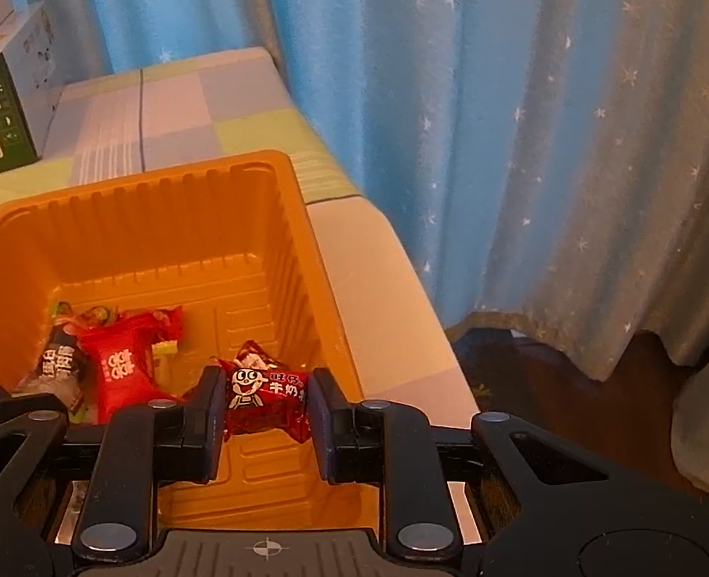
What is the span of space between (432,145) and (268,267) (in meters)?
0.556

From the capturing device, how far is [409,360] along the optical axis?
0.313m

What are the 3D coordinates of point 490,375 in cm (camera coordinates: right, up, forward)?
(31.2, -19.8, 120.9)

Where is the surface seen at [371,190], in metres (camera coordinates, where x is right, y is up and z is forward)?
(0.032, 0.175, 0.972)

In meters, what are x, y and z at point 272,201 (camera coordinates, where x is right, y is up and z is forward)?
(-0.052, 0.055, 0.340)

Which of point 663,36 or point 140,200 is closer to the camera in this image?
point 140,200

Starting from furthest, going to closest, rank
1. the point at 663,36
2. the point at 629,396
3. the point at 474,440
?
1. the point at 629,396
2. the point at 663,36
3. the point at 474,440

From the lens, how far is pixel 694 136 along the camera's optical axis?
75.0 cm

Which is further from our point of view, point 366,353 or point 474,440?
point 366,353

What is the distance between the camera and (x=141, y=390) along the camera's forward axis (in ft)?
0.827

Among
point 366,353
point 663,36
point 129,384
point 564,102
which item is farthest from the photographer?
point 564,102

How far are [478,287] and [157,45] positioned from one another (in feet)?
2.606

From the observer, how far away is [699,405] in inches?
40.03

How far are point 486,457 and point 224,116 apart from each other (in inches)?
20.29

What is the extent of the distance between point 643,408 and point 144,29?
1284 mm

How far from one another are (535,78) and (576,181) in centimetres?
22.9

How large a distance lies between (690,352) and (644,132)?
612 millimetres

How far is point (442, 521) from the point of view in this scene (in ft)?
0.214

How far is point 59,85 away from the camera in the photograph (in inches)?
23.63

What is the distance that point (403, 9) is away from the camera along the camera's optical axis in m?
0.700

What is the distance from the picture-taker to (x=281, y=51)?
0.686 m

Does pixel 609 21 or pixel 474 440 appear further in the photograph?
pixel 609 21

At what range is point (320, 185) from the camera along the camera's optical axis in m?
0.438
